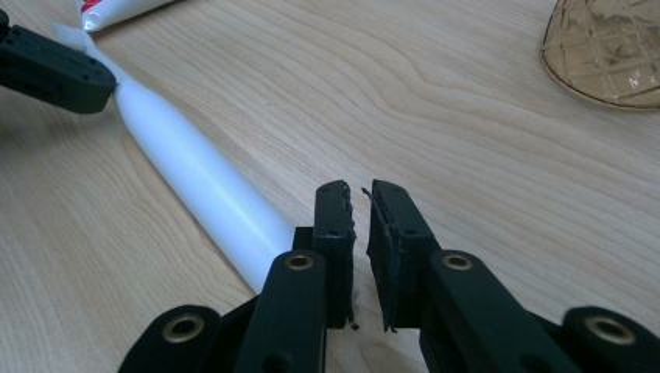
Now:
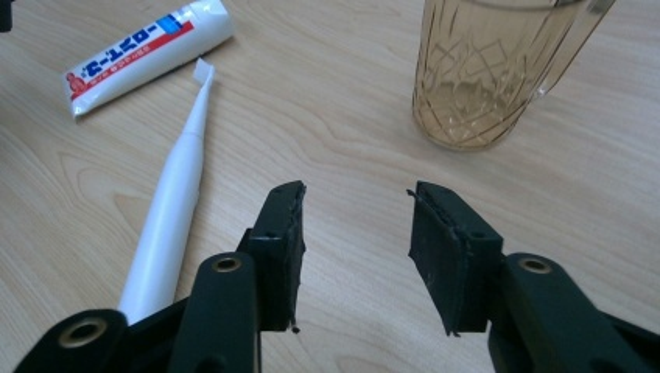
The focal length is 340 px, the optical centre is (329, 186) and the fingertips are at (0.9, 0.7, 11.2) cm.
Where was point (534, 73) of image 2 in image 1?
out of view
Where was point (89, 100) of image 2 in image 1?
[101, 13]
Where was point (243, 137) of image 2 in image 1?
[296, 72]
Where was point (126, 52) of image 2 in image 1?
out of view
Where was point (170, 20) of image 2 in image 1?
out of view
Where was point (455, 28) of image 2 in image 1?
out of view
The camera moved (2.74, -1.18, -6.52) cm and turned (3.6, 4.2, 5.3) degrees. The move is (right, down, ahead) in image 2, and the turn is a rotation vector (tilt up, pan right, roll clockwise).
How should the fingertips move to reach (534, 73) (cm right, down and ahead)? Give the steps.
Match in image 1: out of view, so can't triangulate
Depth: about 18.5 cm
Right of the camera: about 11.3 cm
Down from the camera: about -6.2 cm
Offset = (right, down, depth) - fingertips = (11.3, -6.2, 18.5) - (0.9, 0.7, 11.2) = (10.4, -6.9, 7.3) cm
Would the fingertips close on that exact spot? no
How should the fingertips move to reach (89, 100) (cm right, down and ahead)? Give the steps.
Match in image 1: (101, 13)
Lens distortion: small
Without the rotation = (101, 13) rotated by (-3.6, -4.2, -5.3) degrees = (55, 54)
Parallax in y = 54 - 100 = -46 px
Pixels from centre = 54 - 186 = -132 px
Depth = (focal length * move down - pixels from centre * move ahead) / parallax = (340 * (-1.18) - (-132) * (-6.52)) / (-46) = (-401.2 - 860.64) / (-46) = -1261.84 / (-46) = 27.4 cm
Right of the camera: about -19.6 cm
Down from the camera: about -7.0 cm
Offset = (right, down, depth) - fingertips = (-19.6, -7.0, 27.4) - (0.9, 0.7, 11.2) = (-20.5, -7.7, 16.2) cm
Would the fingertips close on that exact spot? no
